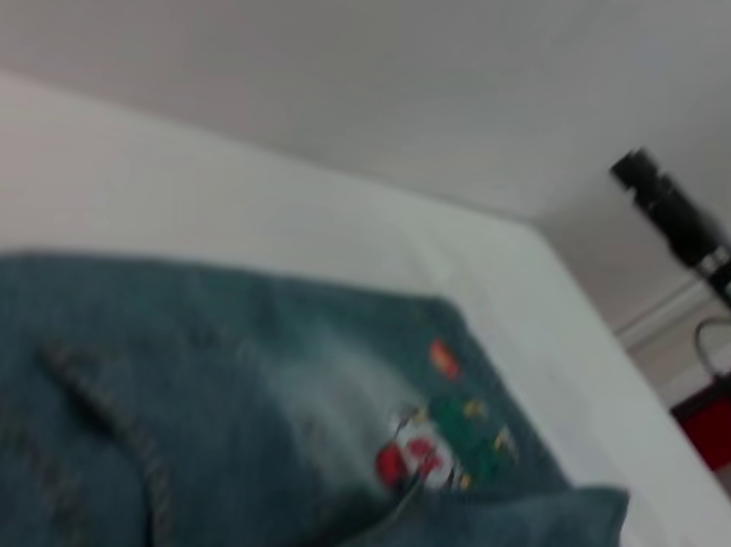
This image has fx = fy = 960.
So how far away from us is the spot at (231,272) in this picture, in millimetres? 497 mm.
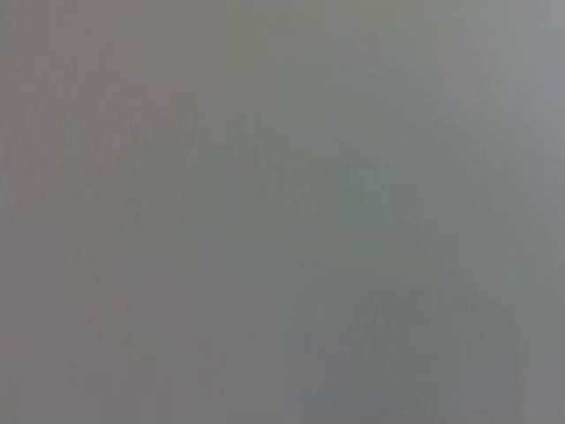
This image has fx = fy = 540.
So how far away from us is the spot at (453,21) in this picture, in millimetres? 422 mm.
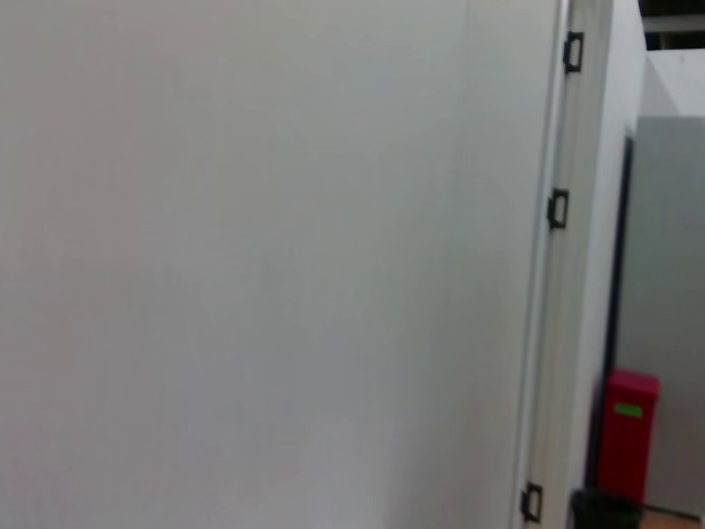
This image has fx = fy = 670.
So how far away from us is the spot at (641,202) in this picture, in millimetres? 1698 mm.
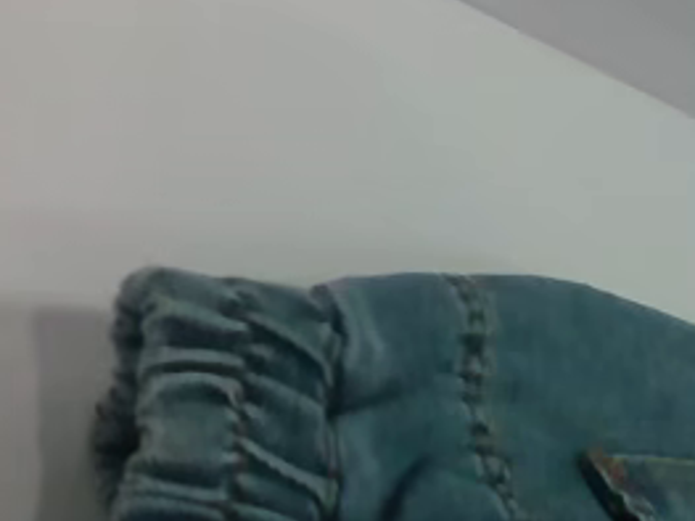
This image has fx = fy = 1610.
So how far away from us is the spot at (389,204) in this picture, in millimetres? 373 mm.
